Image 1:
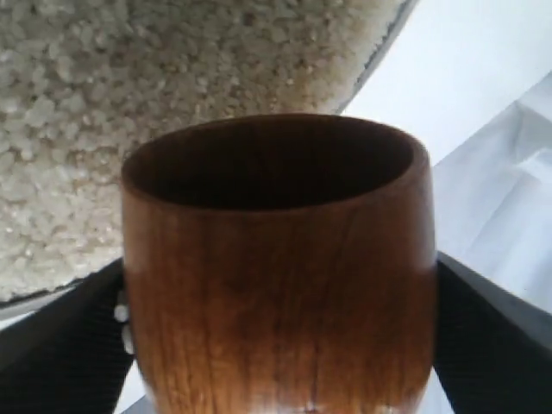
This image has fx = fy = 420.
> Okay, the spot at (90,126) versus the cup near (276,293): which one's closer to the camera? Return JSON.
{"value": "cup near (276,293)"}
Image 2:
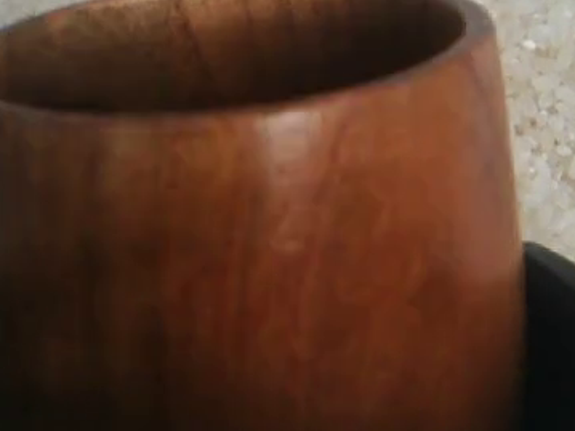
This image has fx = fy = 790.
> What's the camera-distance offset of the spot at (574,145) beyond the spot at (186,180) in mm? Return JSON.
{"value_mm": 77}
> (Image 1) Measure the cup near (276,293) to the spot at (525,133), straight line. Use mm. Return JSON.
{"value_mm": 727}
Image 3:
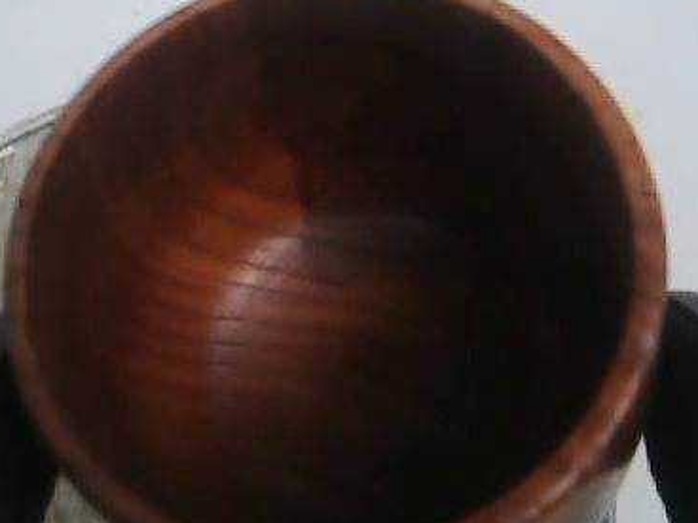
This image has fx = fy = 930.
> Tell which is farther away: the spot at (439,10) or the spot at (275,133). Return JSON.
{"value": "spot at (275,133)"}
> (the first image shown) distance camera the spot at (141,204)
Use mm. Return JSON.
{"value_mm": 77}
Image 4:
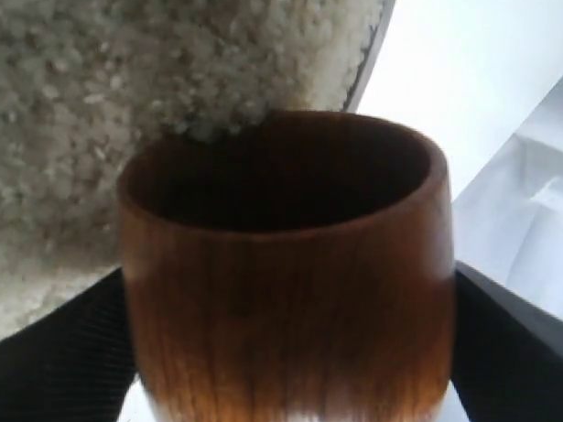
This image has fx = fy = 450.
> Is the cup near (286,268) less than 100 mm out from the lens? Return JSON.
{"value": true}
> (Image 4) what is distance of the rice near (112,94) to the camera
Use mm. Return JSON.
{"value_mm": 96}
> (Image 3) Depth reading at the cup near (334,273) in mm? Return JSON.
{"value_mm": 144}
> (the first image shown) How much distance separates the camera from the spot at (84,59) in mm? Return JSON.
{"value_mm": 99}
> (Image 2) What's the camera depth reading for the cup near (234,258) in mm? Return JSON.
{"value_mm": 70}
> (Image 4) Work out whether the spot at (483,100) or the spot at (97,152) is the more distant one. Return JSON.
{"value": "spot at (483,100)"}
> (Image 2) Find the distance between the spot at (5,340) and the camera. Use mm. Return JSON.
{"value_mm": 78}
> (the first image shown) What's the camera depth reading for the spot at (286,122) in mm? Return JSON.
{"value_mm": 124}
